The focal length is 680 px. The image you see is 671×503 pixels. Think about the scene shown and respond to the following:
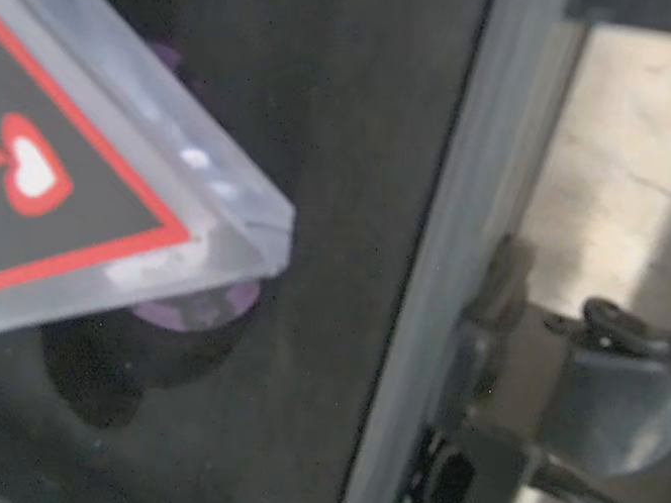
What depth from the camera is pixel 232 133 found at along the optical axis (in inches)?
2.87

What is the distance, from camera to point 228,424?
94 mm

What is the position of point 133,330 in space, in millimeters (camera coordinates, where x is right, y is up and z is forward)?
(-30, -11, 102)

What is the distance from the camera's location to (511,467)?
6.4cm

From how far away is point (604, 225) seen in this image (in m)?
0.102

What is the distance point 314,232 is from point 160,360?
0.048 metres

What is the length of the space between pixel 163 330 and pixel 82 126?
0.035 m

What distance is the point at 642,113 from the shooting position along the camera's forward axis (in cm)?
9.4

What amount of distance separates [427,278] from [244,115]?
2.8 centimetres

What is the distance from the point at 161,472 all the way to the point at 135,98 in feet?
0.179

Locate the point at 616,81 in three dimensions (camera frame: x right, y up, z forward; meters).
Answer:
(0.040, 0.022, 0.094)

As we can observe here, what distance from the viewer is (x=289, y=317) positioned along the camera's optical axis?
6.6 centimetres

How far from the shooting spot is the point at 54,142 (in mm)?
76

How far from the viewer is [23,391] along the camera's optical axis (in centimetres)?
10.9

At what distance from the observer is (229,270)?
0.236 ft

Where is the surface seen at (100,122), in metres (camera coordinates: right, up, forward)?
(-0.025, 0.013, 0.072)

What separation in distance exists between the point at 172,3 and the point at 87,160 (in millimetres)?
18
